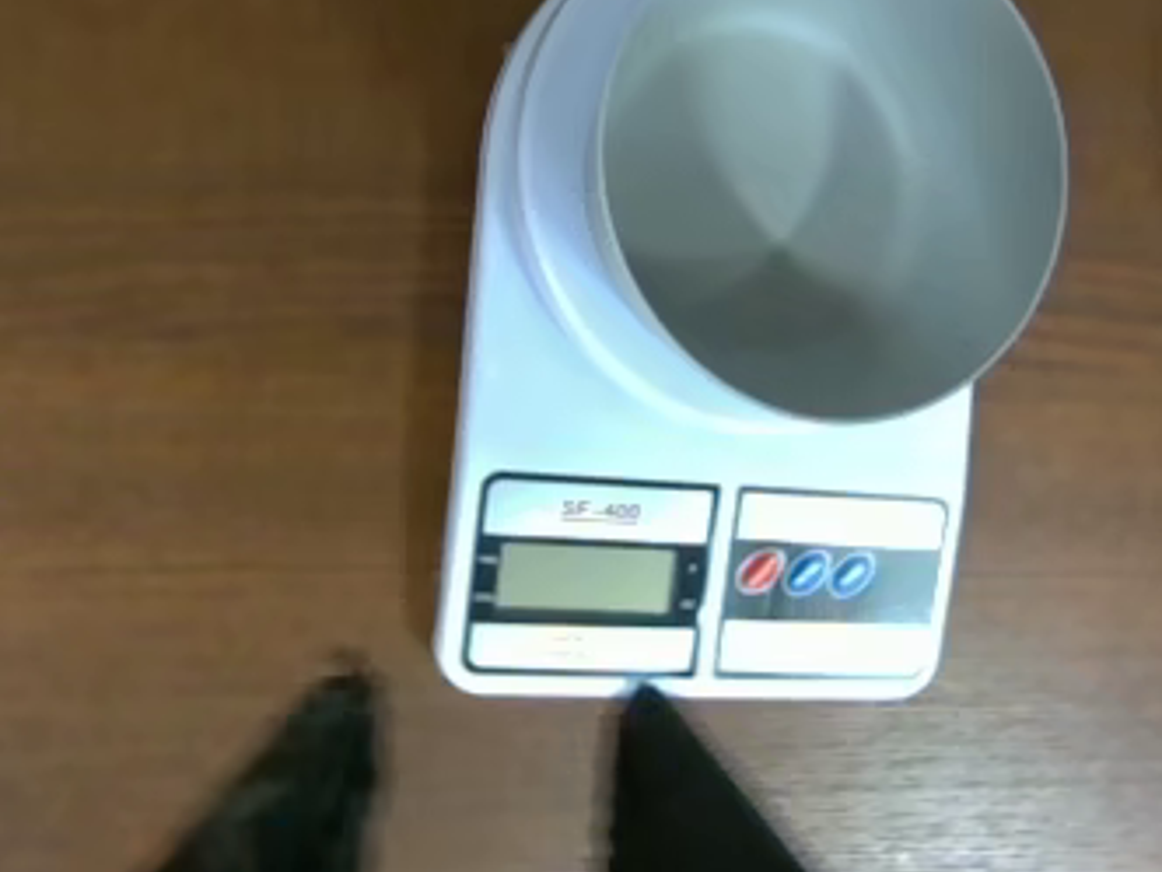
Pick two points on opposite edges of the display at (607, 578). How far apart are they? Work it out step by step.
True size ≈ 4.9 cm
Edge pixels: (499, 575), (670, 581)
Size in pixels = √((670 − 499)² + (581 − 575)²) = 171 px
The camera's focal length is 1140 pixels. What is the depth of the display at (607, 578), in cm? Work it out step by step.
Distance from the camera = focal length × true size ÷ size in pixels = 1140 × 4.9 ÷ 171 = 32.7 cm
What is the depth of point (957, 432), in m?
0.337
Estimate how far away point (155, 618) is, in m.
0.302
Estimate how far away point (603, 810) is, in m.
0.331
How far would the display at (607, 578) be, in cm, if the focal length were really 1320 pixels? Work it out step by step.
Distance from the camera = focal length × true size ÷ size in pixels = 1320 × 4.9 ÷ 171 = 37.8 cm
